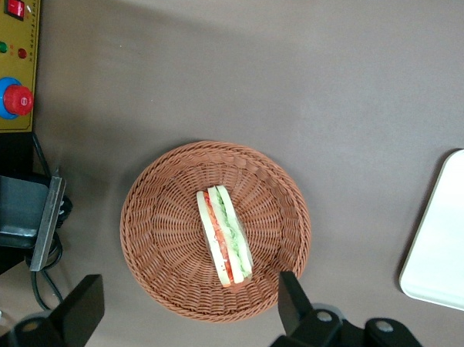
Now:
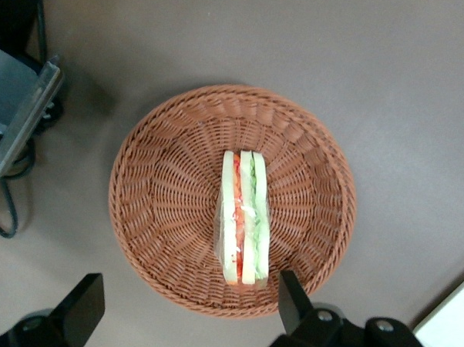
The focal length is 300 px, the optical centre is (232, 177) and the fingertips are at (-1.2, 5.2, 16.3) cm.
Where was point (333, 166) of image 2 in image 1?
[274, 177]
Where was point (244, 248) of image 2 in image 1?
[229, 258]
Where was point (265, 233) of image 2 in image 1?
[241, 242]
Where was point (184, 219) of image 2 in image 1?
[186, 253]
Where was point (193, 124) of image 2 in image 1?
[168, 180]
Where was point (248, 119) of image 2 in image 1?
[206, 163]
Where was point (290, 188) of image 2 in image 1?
[255, 202]
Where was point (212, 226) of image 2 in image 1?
[208, 251]
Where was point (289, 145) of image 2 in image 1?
[242, 171]
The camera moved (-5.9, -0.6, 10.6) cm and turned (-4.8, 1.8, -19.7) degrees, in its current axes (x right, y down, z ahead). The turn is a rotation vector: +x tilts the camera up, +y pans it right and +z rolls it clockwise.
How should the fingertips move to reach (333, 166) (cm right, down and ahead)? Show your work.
Match in image 1: (274, 177)
Lens distortion: small
With the camera's turn undone = (274, 177) rotated by (4.8, -1.8, 19.7) degrees = (266, 165)
Shift in x = 266 - 333 = -67 px
Pixels from centre = 266 - 232 = 34 px
Depth = (focal length · move right - pixels from centre · move ahead) / shift = (300 · (-5.9) - 34 · 10.6) / (-67) = (-1770 - 360.4) / (-67) = -2130.4 / (-67) = 31.8 cm
Right of the camera = (x - centre x) · depth / focal length = (333 - 232) · 31.8 / 300 = 10.7 cm
Down from the camera = (y - centre y) · depth / focal length = (166 - 177) · 31.8 / 300 = -1.2 cm
Offset = (right, down, depth) - fingertips = (10.7, -1.2, 31.8) - (-1.2, 5.2, 16.3) = (11.9, -6.4, 15.5) cm
Is that point where the fingertips would close? no
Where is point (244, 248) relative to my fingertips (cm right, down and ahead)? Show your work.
Match in image 1: (229, 258)
Lens distortion: small
With the camera's turn undone = (229, 258) rotated by (4.8, -1.8, 19.7) degrees = (197, 225)
Shift in x = 197 - 244 = -47 px
Pixels from centre = 197 - 232 = -35 px
Depth = (focal length · move right - pixels from centre · move ahead) / shift = (300 · (-5.9) - (-35) · 10.6) / (-47) = (-1770 - (-371)) / (-47) = -1399 / (-47) = 29.8 cm
Right of the camera = (x - centre x) · depth / focal length = (244 - 232) · 29.8 / 300 = 1.2 cm
Down from the camera = (y - centre y) · depth / focal length = (248 - 177) · 29.8 / 300 = 7.1 cm
Offset = (right, down, depth) - fingertips = (1.2, 7.1, 29.8) - (-1.2, 5.2, 16.3) = (2.4, 1.9, 13.5) cm
Is that point where the fingertips would close? no
